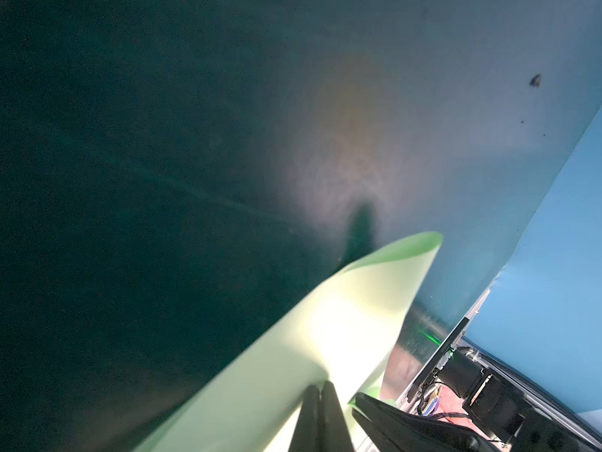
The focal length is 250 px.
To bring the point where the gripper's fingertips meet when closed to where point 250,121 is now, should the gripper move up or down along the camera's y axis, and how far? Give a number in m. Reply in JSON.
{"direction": "up", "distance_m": 0.069}

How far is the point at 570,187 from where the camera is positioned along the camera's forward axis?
0.416m

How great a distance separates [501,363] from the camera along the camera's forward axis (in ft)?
2.232

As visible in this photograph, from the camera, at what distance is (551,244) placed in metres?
0.471

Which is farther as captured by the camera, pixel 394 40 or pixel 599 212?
pixel 599 212

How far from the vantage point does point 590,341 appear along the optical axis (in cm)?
48.3

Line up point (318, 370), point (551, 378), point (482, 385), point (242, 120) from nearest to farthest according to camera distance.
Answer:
point (242, 120), point (318, 370), point (482, 385), point (551, 378)

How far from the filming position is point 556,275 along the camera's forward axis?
48.6 cm

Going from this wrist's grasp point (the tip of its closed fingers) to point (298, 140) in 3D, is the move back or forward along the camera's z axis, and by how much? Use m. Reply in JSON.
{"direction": "back", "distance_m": 0.047}

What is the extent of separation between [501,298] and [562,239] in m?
0.210

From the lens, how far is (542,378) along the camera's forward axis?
601 millimetres

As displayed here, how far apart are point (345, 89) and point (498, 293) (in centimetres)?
77.5

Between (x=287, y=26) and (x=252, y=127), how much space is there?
0.043 feet

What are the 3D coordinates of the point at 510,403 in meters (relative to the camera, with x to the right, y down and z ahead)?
(0.326, 0.256, 0.352)

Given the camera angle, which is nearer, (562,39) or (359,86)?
(359,86)

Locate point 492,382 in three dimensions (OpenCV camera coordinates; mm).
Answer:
(318, 241, 381)

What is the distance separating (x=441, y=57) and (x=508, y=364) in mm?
929

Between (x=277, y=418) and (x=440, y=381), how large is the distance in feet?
1.592

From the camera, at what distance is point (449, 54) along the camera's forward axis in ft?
0.185

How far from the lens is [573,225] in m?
0.433

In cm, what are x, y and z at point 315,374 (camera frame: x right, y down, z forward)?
(0.6, 5.3, 9.2)

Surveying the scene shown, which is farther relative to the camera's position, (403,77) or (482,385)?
(482,385)

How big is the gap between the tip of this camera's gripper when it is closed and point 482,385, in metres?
0.463

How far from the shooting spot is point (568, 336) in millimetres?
513

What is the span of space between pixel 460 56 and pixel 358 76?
0.111ft

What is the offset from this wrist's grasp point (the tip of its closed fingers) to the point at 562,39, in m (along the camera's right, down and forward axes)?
(0.101, -0.127, 0.008)

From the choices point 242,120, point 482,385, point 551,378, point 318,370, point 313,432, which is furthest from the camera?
point 551,378
